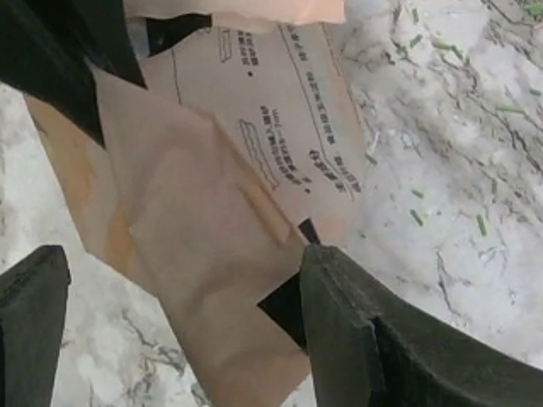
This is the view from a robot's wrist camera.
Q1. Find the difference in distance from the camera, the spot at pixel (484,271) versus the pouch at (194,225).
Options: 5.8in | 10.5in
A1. 5.8in

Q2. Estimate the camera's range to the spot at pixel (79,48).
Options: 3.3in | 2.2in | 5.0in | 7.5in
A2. 5.0in

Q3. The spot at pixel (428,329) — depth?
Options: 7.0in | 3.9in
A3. 3.9in

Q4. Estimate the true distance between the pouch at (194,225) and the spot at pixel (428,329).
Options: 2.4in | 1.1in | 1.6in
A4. 2.4in

